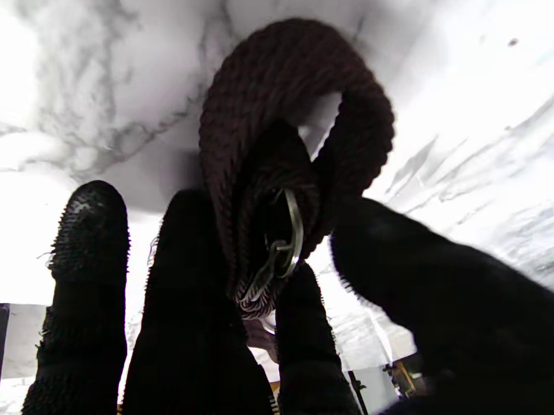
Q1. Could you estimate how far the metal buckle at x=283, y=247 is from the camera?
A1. Around 0.104 metres.

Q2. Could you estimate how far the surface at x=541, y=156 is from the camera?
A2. Around 0.212 metres.

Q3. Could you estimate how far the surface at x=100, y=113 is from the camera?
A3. Around 0.098 metres.

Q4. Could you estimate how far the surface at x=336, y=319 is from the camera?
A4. Around 0.396 metres.

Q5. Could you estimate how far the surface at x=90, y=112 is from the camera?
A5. Around 0.096 metres.

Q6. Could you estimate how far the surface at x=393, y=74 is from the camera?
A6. Around 0.125 metres.

